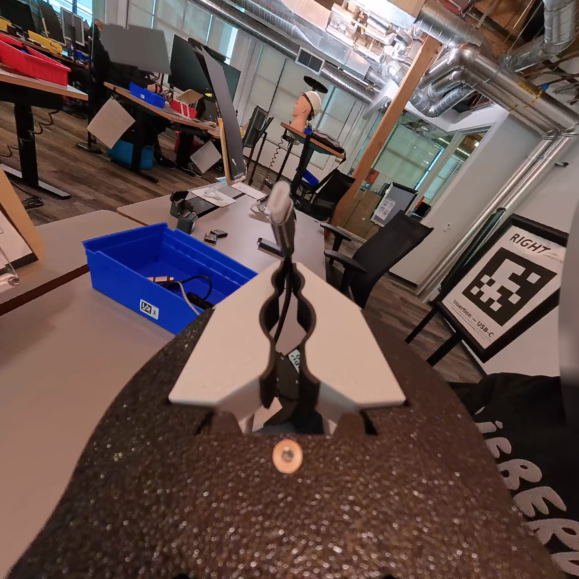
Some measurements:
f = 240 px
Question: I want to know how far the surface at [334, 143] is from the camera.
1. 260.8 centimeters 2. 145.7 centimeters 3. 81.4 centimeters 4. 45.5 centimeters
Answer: 1.

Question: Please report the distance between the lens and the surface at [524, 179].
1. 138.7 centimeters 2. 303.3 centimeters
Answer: 2.

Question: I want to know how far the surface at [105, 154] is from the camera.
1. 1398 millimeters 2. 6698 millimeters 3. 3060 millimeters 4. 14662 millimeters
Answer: 3.

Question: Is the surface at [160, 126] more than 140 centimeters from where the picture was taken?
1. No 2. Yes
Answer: 2.

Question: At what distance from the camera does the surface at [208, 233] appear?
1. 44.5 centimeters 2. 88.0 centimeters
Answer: 2.

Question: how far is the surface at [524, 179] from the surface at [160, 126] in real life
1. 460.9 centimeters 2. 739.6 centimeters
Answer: 1.

